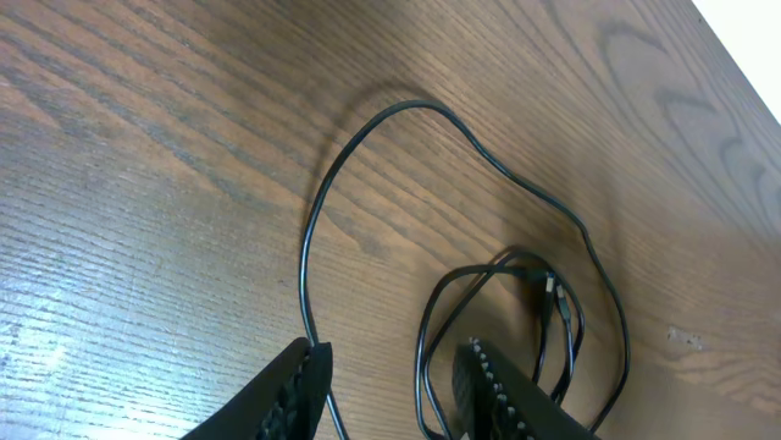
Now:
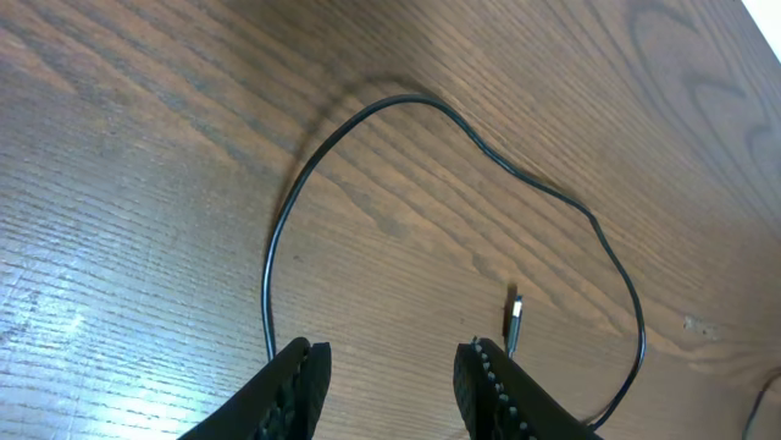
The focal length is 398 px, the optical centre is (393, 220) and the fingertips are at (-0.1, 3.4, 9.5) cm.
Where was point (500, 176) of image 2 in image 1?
[482, 195]
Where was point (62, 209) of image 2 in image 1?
[45, 241]
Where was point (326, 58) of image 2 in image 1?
[306, 86]
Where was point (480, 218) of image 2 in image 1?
[462, 237]
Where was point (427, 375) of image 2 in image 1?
[415, 395]
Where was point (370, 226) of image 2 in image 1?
[353, 249]
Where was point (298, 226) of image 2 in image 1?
[281, 251]
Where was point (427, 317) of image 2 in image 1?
[412, 336]
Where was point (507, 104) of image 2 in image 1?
[485, 126]
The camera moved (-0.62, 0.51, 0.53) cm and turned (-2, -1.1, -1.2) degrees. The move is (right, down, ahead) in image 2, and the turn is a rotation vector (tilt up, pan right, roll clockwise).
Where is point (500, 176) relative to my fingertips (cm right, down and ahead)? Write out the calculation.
In image 1: (482, 195)
Lens distortion: small
Without the rotation = (482, 195) rotated by (2, 1.1, 1.2) degrees = (491, 183)
Shift in x = 491 − 500 = -9 px, too small to triangulate
Depth by eye ≈ 28.6 cm
Right of the camera = (x − centre x) × depth / focal length = (500 − 393) × 28.6 / 398 = 7.7 cm
Down from the camera = (y − centre y) × depth / focal length = (176 − 220) × 28.6 / 398 = -3.2 cm
Offset = (right, down, depth) − fingertips = (7.7, -3.2, 28.6) − (-0.1, 3.4, 9.5) = (7.8, -6.6, 19.1) cm
Between the fingers? no
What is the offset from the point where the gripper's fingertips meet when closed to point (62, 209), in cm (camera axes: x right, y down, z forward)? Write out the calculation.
In image 1: (45, 241)
Lens distortion: small
Without the rotation = (45, 241) rotated by (2, 1.1, 1.2) degrees = (58, 220)
Shift in y = 220 − 209 = 11 px
Pixels from centre = 220 − 220 = 0 px
Depth = (focal length × move down − pixels from centre × move ahead) / shift = (398 × 0.51 − 0 × 0.53) / 11 = (202.98 − 0) / 11 = 202.98 / 11 = 18.5 cm
Right of the camera ≈ -15.6 cm
Down from the camera ≈ -0.5 cm
Offset = (right, down, depth) − fingertips = (-15.6, -0.5, 18.5) − (-0.1, 3.4, 9.5) = (-15.5, -3.9, 9.0) cm
Between the fingers? no
